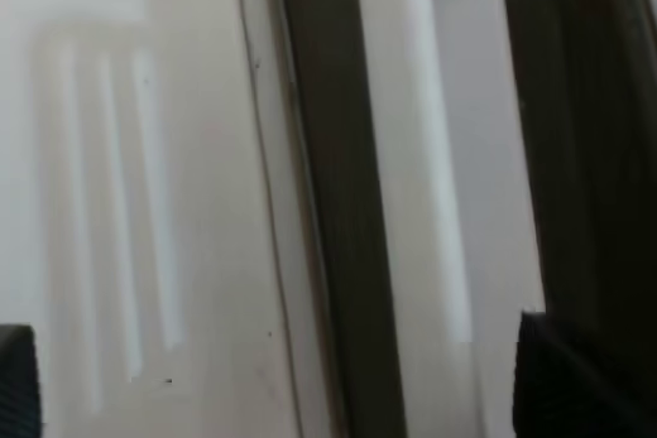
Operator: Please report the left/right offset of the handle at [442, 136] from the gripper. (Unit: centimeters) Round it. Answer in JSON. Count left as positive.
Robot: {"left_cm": -3}
